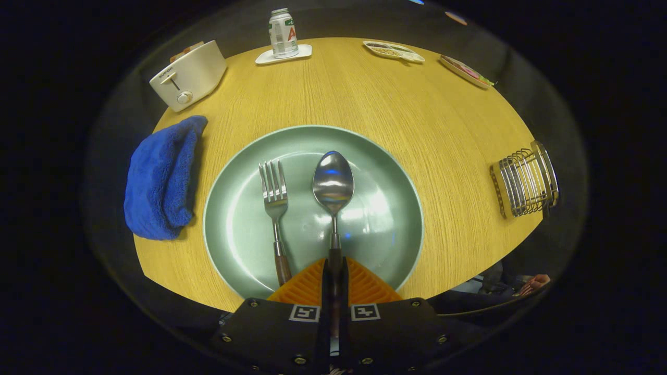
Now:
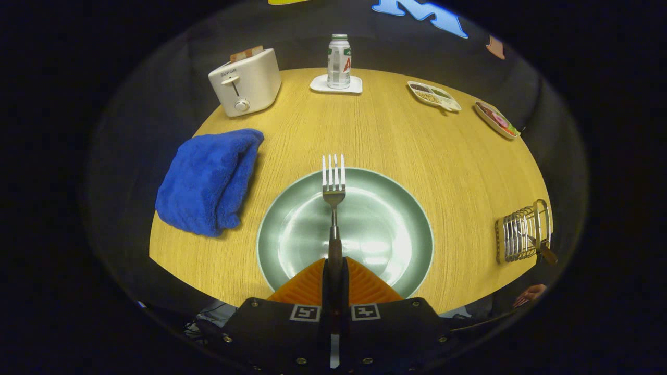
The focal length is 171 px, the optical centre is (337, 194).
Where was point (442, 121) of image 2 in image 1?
[406, 70]
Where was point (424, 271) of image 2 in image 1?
[418, 239]
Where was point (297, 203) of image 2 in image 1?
[242, 179]
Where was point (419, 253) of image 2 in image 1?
[404, 219]
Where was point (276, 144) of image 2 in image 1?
[220, 122]
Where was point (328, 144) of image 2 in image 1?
[274, 108]
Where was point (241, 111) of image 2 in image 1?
[184, 103]
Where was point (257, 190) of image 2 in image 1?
[204, 176]
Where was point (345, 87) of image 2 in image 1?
[292, 54]
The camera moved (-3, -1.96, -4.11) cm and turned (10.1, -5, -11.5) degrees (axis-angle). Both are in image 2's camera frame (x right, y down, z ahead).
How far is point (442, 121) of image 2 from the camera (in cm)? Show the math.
In image 1: (406, 70)
Lens distortion: too large to triangulate
Estimated depth ≈ 32.1 cm
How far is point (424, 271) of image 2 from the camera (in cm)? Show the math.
In image 1: (418, 239)
Lens distortion: too large to triangulate
Estimated depth ≈ 15.0 cm
